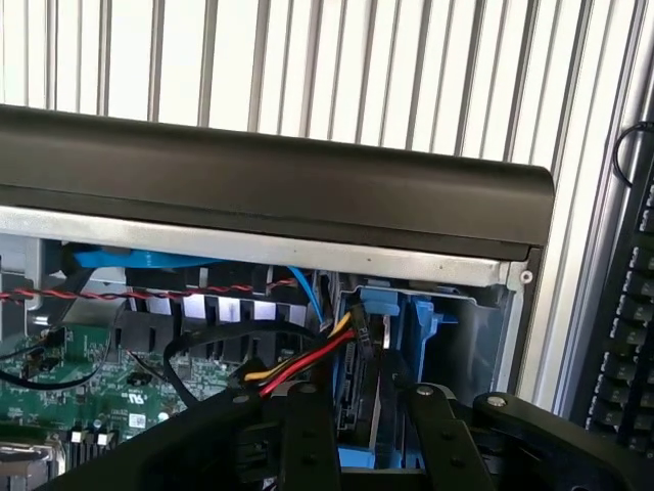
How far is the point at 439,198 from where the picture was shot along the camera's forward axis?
149mm

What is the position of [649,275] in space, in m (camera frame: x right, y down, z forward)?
(0.235, 0.019, 0.289)

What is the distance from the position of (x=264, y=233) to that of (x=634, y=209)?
0.301m

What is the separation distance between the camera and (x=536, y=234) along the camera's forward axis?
0.150 meters

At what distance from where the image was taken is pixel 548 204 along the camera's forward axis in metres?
0.149

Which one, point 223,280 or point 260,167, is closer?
point 260,167

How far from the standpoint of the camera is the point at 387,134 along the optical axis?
31.4 cm

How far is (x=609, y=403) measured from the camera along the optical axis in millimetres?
307

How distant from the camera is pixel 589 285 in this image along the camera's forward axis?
32.8 centimetres

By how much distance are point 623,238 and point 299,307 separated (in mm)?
263

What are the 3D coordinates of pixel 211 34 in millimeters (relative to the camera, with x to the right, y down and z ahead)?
(-88, -164, 304)

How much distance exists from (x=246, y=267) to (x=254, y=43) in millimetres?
188

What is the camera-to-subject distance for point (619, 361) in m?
0.302

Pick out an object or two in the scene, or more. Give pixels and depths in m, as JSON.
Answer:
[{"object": "keyboard", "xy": [622, 306], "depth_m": 0.303}, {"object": "disk", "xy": [357, 381], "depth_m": 0.179}]

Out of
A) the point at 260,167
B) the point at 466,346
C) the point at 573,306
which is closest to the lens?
the point at 260,167

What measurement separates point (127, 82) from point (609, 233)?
40.0cm

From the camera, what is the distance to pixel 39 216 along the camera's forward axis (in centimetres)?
15.1

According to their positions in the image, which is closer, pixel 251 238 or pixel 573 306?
pixel 251 238
